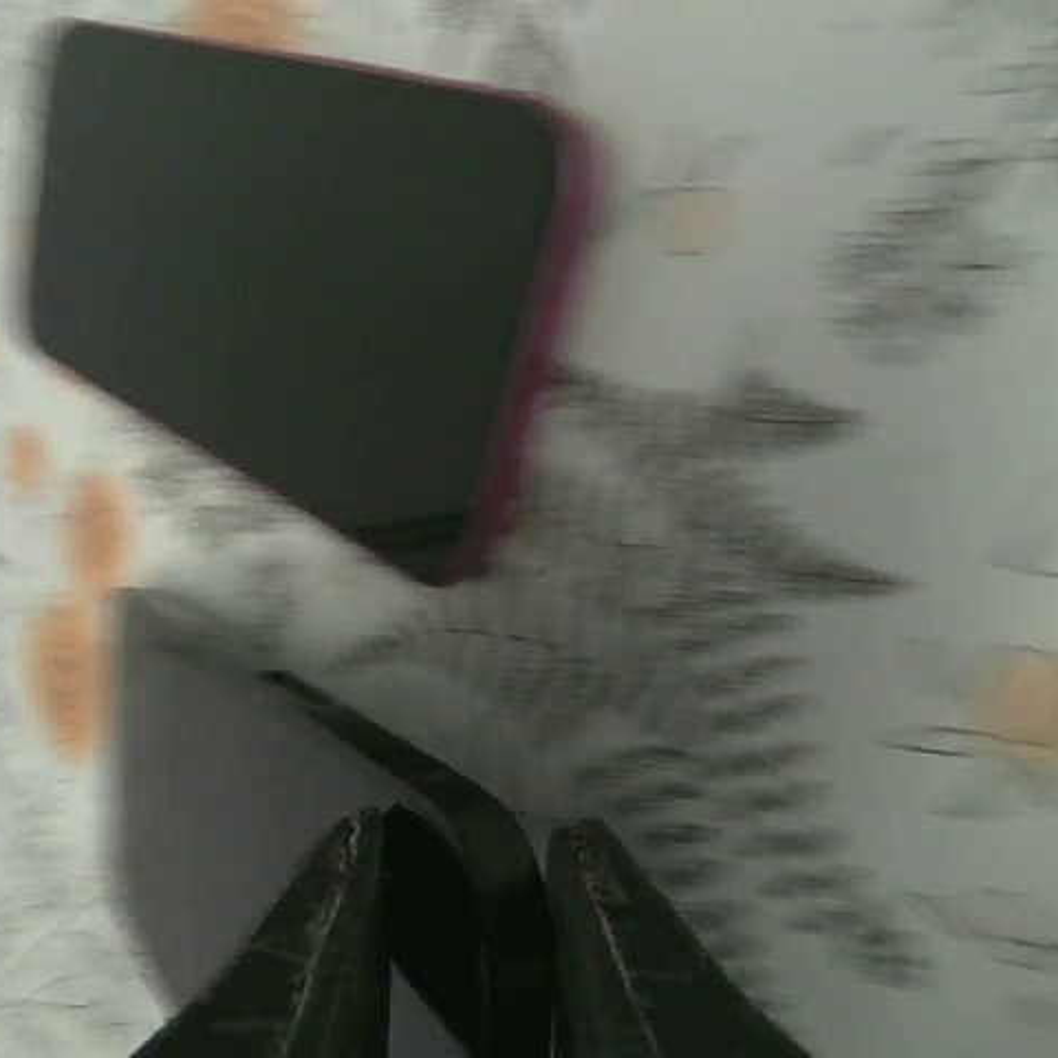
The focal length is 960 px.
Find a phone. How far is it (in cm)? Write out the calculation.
Position in the image: (311, 230)
Endpoints: (262, 484), (335, 65)
Size in pixels = √((335 − 262)² + (484 − 65)²) = 425 px
True size ≈ 6.9 cm
Distance = focal length × true size / size in pixels = 960 × 6.9 / 425 = 15.6 cm
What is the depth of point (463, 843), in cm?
8.9
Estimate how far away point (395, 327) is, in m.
0.144
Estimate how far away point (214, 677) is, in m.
0.157
